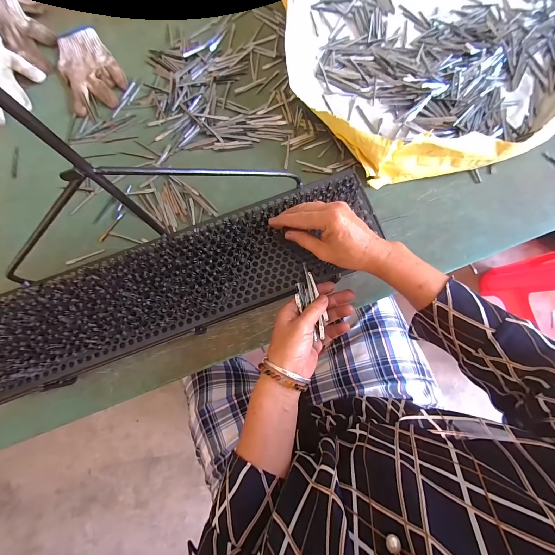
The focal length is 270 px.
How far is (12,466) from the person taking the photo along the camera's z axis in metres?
0.985

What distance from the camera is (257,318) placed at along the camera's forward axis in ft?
1.442

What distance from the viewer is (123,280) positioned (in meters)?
0.373

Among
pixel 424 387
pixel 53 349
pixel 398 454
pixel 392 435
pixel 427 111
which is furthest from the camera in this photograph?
pixel 427 111

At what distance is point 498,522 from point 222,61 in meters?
0.737

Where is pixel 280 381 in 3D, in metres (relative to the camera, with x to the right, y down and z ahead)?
(0.003, 0.111, 0.289)

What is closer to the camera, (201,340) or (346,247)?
(346,247)

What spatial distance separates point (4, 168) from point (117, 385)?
1.531 feet

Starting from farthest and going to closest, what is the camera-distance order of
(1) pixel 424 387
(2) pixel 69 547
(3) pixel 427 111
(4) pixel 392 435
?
(2) pixel 69 547 > (3) pixel 427 111 > (1) pixel 424 387 > (4) pixel 392 435

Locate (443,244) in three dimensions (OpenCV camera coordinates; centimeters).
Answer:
(27.5, -5.4, 44.8)

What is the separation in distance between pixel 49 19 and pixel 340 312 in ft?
2.708

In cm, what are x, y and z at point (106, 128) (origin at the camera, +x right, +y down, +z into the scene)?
(-32.8, -28.5, 51.5)

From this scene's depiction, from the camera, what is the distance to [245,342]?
425 millimetres

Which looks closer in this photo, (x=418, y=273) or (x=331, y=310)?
(x=418, y=273)

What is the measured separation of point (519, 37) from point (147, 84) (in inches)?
28.92

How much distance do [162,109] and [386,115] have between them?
421 mm

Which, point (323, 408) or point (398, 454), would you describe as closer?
point (398, 454)

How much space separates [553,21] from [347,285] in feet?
2.250

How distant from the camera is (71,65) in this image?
1.752ft

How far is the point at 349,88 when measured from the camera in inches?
20.15

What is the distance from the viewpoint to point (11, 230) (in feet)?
1.596

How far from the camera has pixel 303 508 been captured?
0.247 meters

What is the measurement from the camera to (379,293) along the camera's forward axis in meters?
0.444
